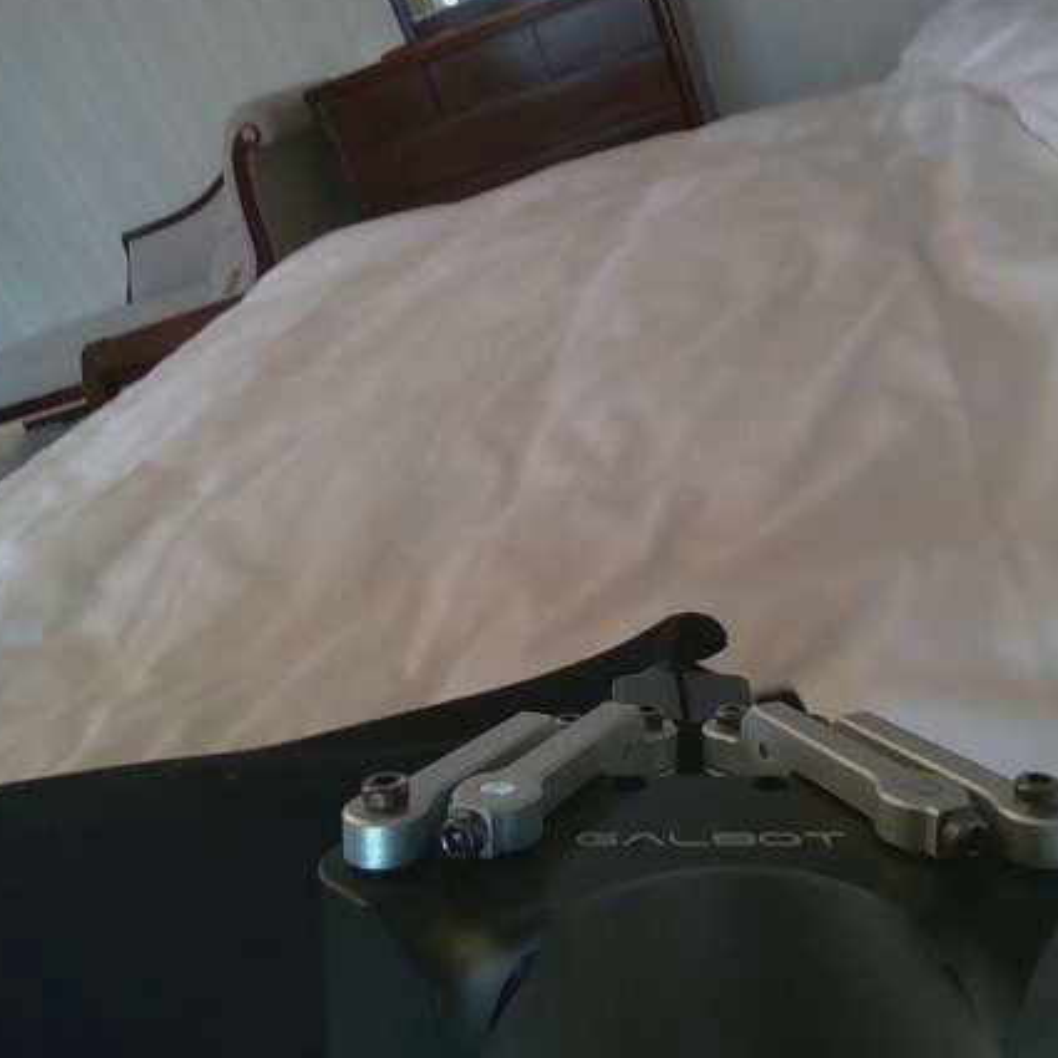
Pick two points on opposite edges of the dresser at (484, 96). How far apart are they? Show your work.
Actual size ≈ 114.5 cm
Edges: (334, 143), (686, 35)
Apparent size = √((686 - 334)² + (143 - 35)²) = 368 px
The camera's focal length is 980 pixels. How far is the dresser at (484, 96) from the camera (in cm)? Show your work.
Distance = focal length × actual size / apparent size = 980 × 114.5 / 368 = 304.9 cm
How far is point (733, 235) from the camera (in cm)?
80.1
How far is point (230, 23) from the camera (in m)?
3.371
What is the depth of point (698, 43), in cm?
323.3
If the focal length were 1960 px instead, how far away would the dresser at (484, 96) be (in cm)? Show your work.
Distance = focal length × actual size / apparent size = 1960 × 114.5 / 368 = 609.8 cm
